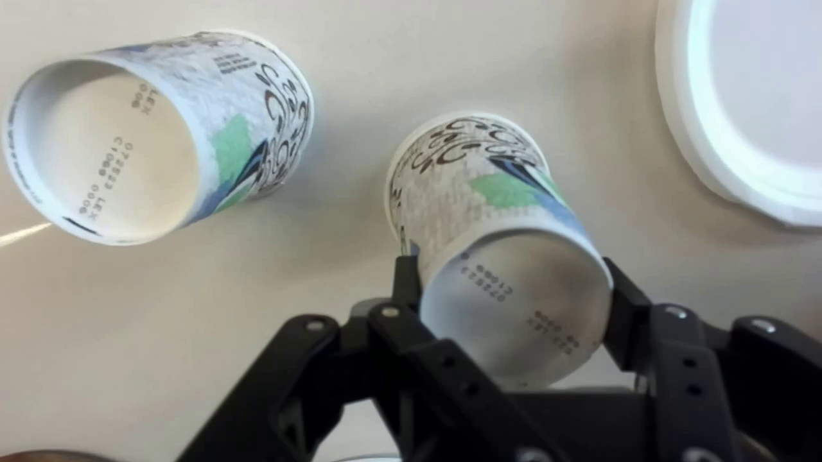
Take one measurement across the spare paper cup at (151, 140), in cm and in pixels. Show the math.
True span ≈ 13.3 cm
Endpoints: (10, 172), (313, 104)
Span in the image = √((313 - 10)² + (172 - 104)²) = 311 px
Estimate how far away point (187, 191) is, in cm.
15.6
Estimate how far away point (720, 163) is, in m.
0.248
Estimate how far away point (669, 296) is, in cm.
29.8
